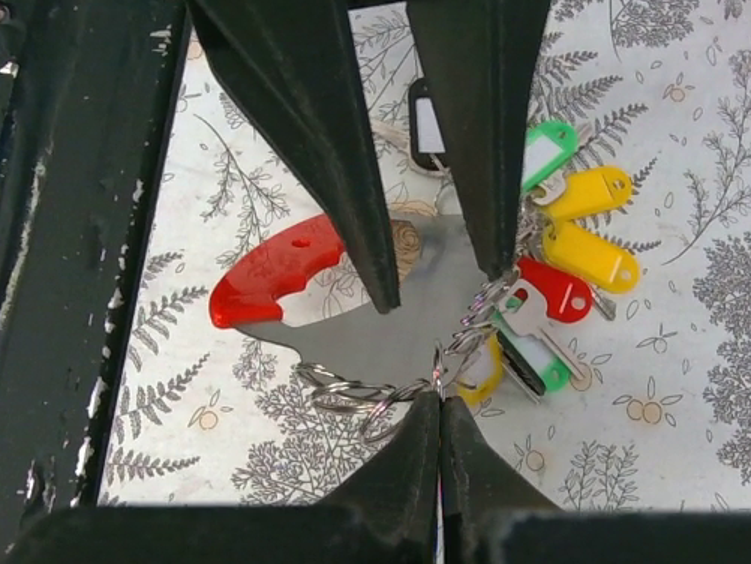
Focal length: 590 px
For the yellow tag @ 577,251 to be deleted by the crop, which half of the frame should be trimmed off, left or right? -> right
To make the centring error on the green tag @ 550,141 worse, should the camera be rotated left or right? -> left
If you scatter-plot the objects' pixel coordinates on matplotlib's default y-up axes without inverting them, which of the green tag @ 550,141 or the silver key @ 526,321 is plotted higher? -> the silver key
